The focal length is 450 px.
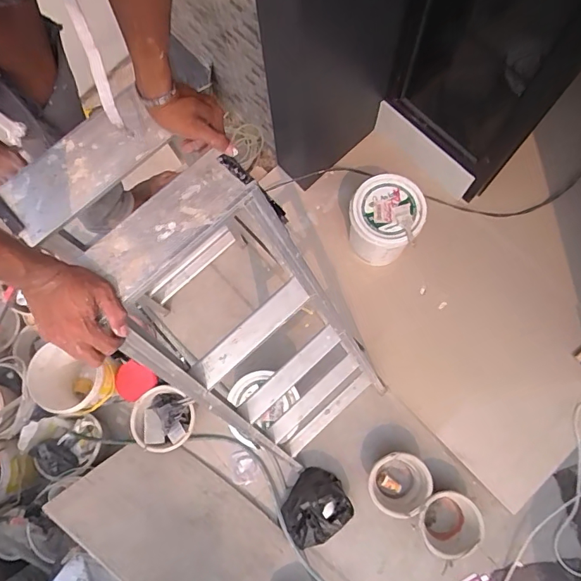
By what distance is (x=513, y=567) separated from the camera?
222.1cm

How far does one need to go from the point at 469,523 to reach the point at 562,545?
645 millimetres

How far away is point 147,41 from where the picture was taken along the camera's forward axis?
1.577 ft

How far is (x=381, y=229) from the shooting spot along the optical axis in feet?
5.77

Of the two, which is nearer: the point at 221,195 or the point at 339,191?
the point at 221,195

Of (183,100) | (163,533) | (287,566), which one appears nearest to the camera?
(183,100)

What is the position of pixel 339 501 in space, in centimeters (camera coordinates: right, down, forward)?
(20.9, 89.9, 193.2)

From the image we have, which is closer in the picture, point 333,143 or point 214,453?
point 333,143

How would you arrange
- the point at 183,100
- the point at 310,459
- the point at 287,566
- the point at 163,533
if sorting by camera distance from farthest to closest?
the point at 310,459 → the point at 287,566 → the point at 163,533 → the point at 183,100

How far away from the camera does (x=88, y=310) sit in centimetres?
51.8

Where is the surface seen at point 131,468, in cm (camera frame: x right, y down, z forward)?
(-65.0, 73.1, 186.0)

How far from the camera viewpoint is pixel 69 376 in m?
2.04

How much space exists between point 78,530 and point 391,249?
151.4cm

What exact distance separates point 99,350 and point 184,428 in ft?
5.00

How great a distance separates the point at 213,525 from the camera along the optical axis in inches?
73.68

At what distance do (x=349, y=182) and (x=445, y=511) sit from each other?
5.252 ft

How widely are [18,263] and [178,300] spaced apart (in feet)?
5.66

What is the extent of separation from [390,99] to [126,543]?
1.92 m

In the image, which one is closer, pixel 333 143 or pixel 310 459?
pixel 333 143

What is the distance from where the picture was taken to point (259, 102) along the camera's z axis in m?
1.96

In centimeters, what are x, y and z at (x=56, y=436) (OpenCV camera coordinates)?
(-98.5, 61.5, 191.0)

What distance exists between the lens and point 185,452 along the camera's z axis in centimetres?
206.7

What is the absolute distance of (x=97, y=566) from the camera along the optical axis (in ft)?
5.25
